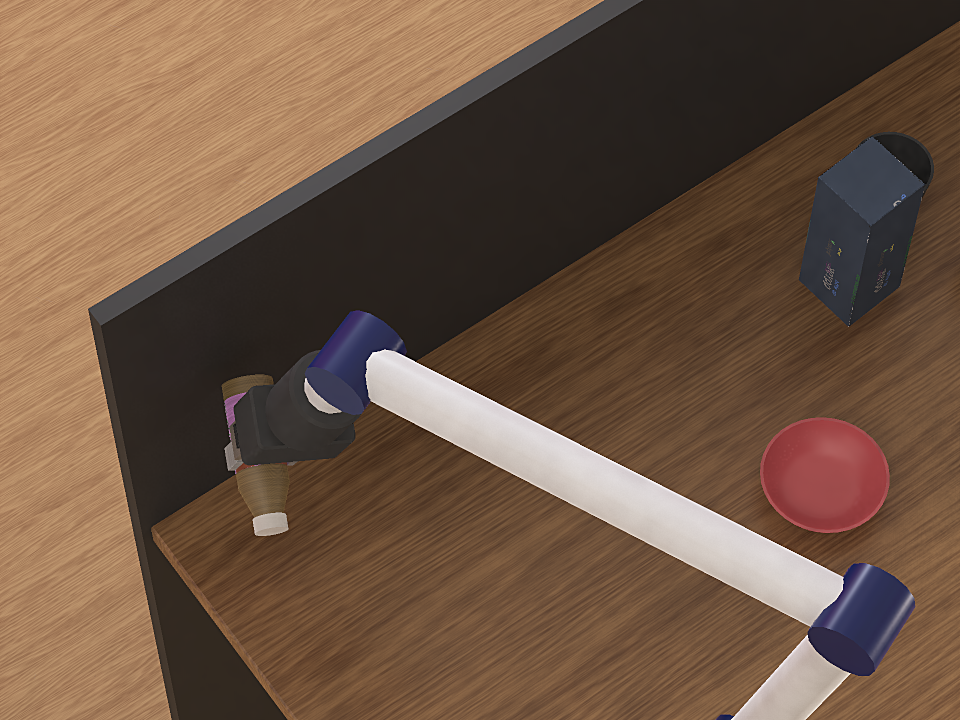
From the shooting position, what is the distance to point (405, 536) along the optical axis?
292.6cm

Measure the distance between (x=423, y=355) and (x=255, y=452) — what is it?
423mm

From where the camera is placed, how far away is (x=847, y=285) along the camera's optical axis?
9.802 feet

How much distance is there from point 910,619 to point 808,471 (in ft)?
0.576

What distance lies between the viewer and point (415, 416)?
8.082ft

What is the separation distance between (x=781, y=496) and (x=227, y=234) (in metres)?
0.634

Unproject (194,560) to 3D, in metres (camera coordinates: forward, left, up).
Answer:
(2.912, 0.268, -0.188)

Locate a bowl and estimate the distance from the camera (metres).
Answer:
(824, 475), 2.956 metres

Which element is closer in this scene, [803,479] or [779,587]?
[779,587]

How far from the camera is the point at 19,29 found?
13.818ft

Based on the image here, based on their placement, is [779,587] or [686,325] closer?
[779,587]

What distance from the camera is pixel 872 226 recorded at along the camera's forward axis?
2879 mm

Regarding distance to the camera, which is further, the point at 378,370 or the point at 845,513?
the point at 845,513

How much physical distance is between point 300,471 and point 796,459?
473mm

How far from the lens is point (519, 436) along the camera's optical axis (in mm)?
2421

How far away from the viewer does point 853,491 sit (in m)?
2.948

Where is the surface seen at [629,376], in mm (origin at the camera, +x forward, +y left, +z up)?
(3012, -145, -16)

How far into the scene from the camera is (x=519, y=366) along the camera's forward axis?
3.016m
